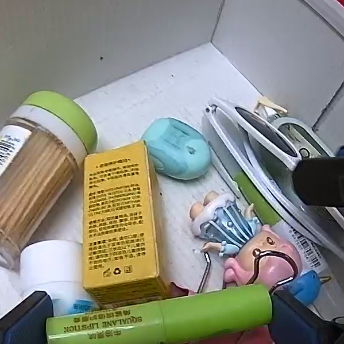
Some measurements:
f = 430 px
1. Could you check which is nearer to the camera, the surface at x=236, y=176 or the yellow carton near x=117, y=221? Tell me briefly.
Closer: the yellow carton near x=117, y=221
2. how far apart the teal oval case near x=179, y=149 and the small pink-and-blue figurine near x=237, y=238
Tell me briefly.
That's roughly 2.2 inches.
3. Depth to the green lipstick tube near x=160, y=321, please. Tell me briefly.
5.3 inches from the camera.
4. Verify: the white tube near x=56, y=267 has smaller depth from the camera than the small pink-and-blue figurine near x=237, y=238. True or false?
True.
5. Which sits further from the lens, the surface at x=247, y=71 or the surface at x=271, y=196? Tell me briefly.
The surface at x=247, y=71 is the farther one.
